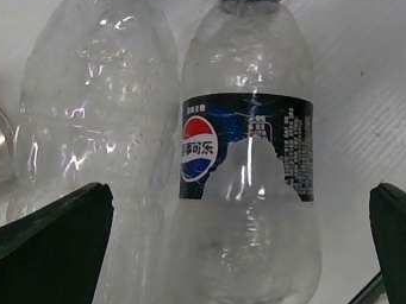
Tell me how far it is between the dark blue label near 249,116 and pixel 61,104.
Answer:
~3.3 in
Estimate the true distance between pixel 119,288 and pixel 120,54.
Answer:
Approximately 3.9 in.
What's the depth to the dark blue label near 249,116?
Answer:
I'd estimate 7.0 in.
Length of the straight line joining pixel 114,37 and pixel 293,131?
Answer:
It comes to 3.3 in.
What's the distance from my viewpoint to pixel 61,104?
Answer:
About 8.1 in.
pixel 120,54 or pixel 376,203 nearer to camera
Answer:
Pixel 376,203 is in front.
